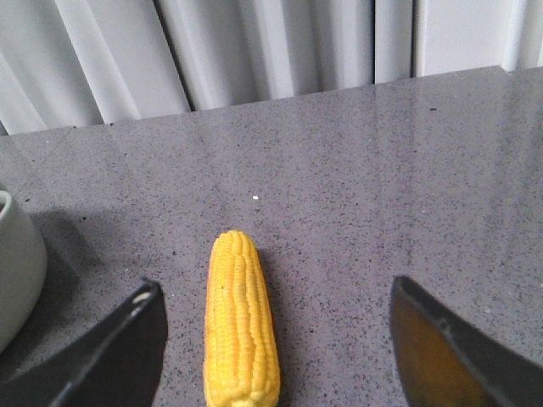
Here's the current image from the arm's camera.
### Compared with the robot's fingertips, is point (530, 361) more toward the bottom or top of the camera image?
Bottom

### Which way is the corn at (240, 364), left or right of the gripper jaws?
Left

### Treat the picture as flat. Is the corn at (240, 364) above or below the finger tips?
Below

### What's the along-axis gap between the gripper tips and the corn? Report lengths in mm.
108 mm

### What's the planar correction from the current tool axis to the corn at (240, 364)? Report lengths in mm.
Left: 20 mm and down: 119 mm

